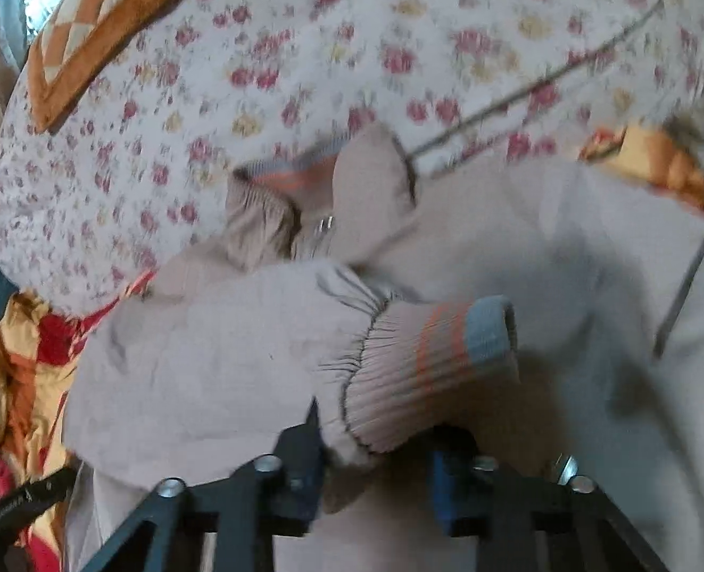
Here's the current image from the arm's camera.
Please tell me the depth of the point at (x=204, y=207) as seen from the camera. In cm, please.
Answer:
That's 30.1 centimeters.
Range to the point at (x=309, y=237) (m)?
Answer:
Its depth is about 0.262 meters.
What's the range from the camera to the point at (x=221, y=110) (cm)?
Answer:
The point at (x=221, y=110) sits about 26.1 centimeters away.
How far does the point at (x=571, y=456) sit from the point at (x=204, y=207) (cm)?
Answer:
Looks like 34.3 centimeters.
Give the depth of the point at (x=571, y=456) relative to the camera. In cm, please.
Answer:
About 8.7 centimeters.
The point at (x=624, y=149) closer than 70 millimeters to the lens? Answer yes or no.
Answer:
No
